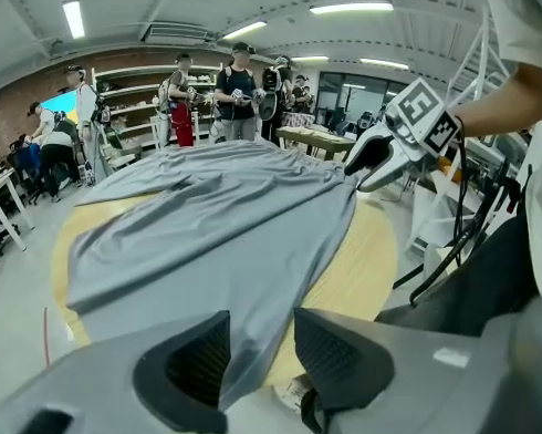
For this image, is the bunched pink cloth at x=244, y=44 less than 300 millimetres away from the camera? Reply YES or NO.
This photo doesn't show any bunched pink cloth.

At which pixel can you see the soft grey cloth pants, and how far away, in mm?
x=219, y=227, 190 millimetres

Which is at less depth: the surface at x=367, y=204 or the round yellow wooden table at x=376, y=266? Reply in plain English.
Pretty sure it's the round yellow wooden table at x=376, y=266.

